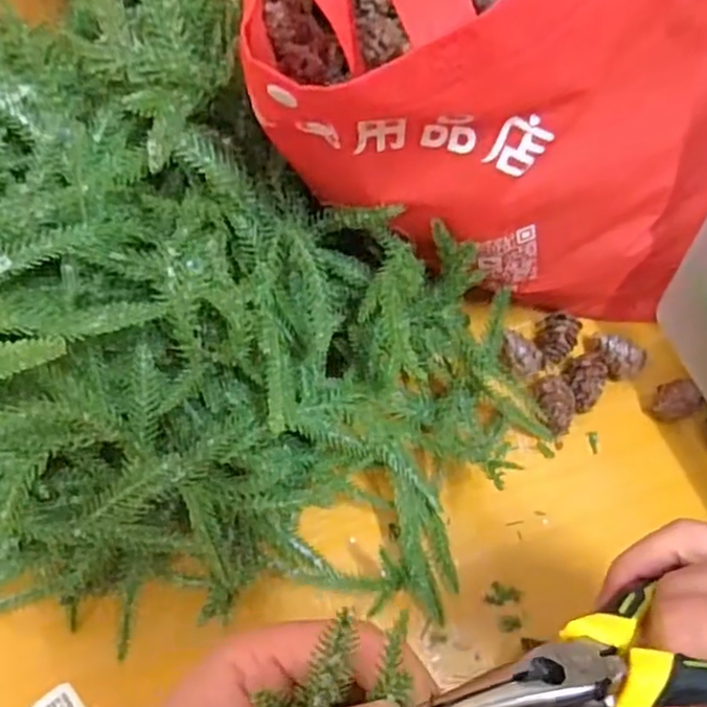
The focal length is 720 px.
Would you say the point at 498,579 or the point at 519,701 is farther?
the point at 498,579

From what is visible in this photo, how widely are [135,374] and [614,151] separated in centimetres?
24.7

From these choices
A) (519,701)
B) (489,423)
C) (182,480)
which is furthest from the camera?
(489,423)

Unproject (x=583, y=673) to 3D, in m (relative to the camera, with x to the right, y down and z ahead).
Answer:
(0.066, 0.092, 0.188)

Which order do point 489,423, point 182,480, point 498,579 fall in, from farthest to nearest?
point 489,423, point 498,579, point 182,480

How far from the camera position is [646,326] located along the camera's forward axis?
448 mm

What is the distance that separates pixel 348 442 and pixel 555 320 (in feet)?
0.526

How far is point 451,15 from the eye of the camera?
0.882ft

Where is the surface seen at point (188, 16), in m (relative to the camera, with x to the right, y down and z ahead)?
(-0.069, -0.140, 0.356)

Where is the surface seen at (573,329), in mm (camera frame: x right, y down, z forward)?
(137, -9, 446)

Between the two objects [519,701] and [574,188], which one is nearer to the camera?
[519,701]

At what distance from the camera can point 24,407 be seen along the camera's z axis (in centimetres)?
33.7

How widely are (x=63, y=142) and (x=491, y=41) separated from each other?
0.687 ft

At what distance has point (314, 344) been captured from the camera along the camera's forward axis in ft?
1.328

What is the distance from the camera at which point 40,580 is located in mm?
360

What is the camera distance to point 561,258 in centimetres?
39.4

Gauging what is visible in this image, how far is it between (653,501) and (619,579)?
170 millimetres

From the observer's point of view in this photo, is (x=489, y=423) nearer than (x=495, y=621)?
No

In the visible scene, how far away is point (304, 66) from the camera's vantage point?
0.357 metres

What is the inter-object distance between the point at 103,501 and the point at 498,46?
10.05 inches

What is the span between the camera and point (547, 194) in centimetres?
35.2

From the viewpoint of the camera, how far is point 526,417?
0.430 metres

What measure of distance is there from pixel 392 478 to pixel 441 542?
0.050 metres
